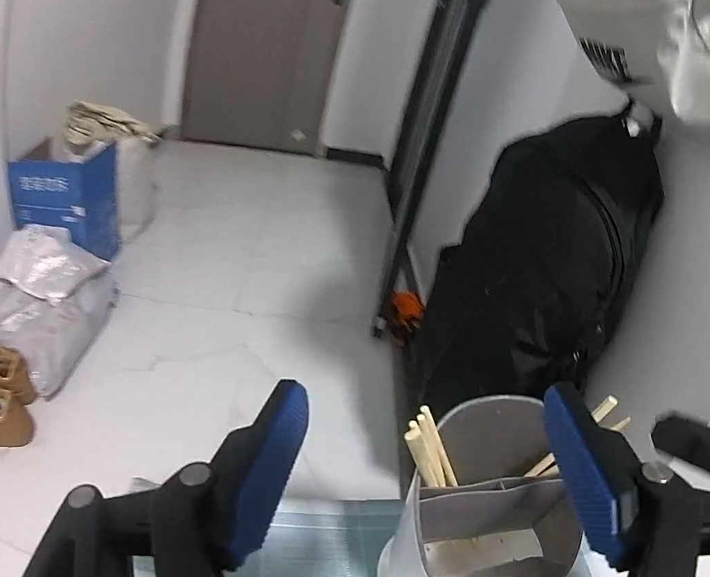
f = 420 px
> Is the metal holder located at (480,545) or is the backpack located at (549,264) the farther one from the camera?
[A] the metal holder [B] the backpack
B
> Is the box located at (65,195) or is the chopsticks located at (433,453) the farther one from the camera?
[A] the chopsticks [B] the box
B
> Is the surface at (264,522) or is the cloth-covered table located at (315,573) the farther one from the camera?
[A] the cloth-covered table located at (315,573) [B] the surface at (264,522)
A
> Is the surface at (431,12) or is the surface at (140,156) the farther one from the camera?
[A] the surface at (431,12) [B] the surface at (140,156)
A
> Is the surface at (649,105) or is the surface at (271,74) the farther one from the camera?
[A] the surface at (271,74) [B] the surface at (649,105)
A
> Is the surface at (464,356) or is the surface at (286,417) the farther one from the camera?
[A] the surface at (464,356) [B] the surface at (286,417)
A
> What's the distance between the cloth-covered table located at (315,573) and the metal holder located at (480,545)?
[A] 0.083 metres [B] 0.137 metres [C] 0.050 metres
B
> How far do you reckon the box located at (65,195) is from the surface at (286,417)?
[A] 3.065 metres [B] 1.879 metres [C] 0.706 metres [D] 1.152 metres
D
